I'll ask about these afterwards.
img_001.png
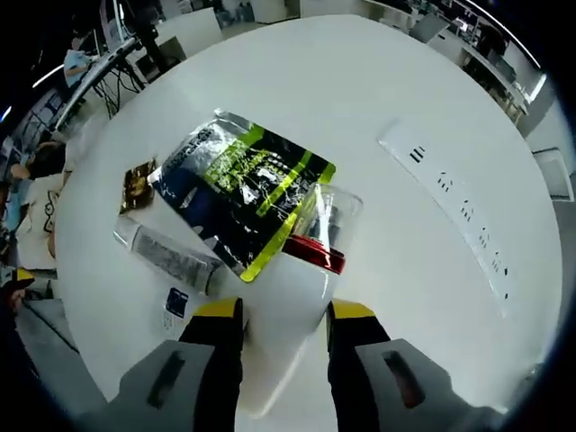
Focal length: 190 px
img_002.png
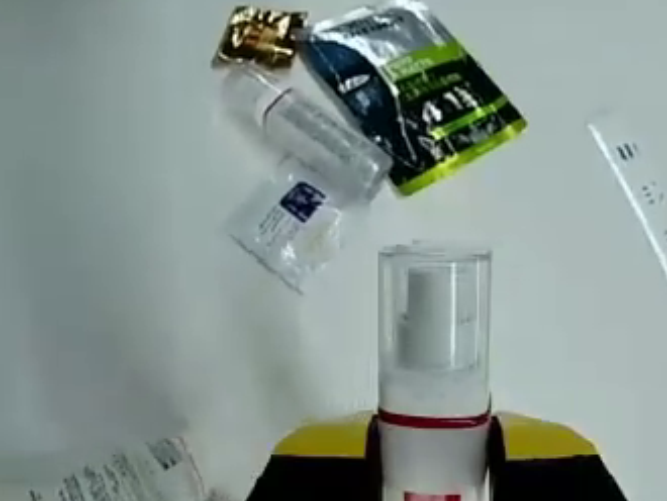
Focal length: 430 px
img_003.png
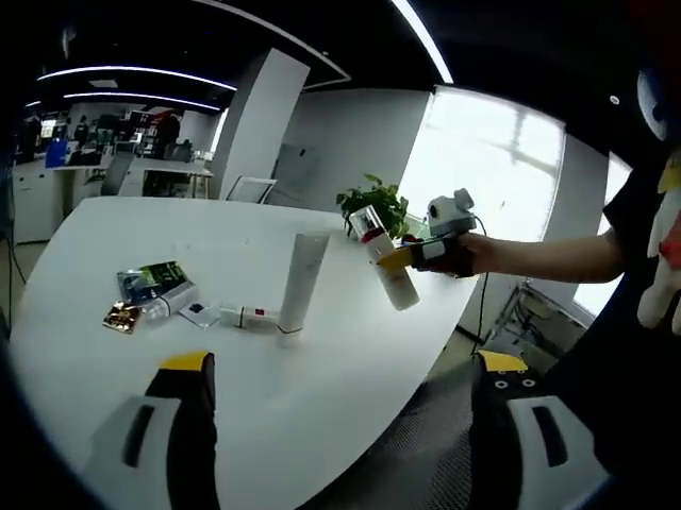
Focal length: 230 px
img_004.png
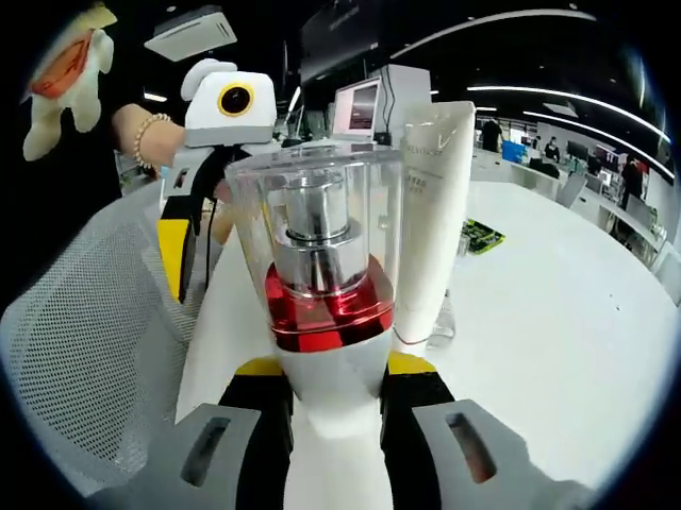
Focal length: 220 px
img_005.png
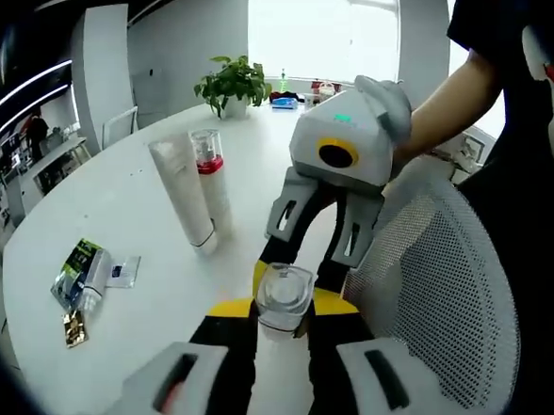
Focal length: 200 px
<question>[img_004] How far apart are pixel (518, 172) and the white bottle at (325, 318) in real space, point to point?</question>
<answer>Around 2.851 metres.</answer>
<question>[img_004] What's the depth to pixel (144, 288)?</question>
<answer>Around 0.209 metres.</answer>
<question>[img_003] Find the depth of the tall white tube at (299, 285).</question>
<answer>Around 0.296 metres.</answer>
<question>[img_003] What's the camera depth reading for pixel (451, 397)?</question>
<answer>Around 0.264 metres.</answer>
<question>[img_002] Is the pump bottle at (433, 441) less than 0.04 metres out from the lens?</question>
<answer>Nope.</answer>
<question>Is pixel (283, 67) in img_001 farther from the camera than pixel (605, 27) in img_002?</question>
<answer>Nope.</answer>
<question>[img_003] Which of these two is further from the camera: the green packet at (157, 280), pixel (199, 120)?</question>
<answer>Pixel (199, 120).</answer>
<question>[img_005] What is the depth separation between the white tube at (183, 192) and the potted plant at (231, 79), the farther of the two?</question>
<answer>Around 0.559 metres.</answer>
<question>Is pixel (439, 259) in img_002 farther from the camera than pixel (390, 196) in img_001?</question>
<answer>Nope.</answer>
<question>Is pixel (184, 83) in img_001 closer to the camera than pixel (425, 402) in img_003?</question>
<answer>Yep.</answer>
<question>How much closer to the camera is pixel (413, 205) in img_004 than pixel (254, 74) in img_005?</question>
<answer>0.698 metres.</answer>
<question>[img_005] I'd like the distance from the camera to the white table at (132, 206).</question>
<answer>Around 0.373 metres.</answer>
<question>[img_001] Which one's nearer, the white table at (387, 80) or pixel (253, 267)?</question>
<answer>Pixel (253, 267).</answer>
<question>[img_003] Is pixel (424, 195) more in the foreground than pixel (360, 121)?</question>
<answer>Yep.</answer>
